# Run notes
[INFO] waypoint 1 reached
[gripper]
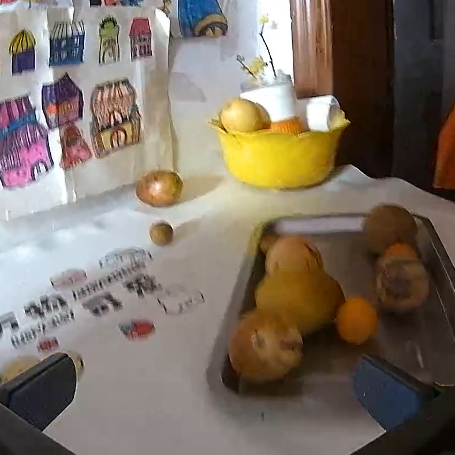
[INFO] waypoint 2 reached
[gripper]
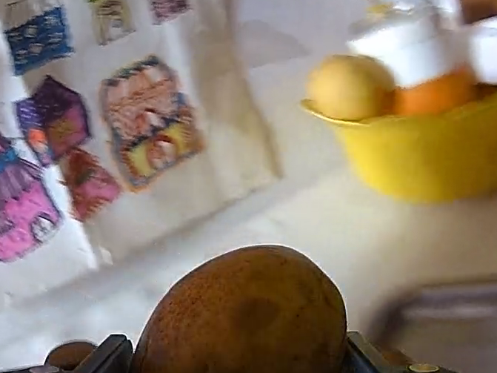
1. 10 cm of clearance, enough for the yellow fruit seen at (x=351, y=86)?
Yes
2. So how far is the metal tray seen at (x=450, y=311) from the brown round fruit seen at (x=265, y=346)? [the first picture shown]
16.8 cm
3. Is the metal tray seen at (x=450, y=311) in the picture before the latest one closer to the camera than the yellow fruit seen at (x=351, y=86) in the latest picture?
Yes
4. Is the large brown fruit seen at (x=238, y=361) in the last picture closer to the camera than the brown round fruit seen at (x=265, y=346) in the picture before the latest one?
Yes
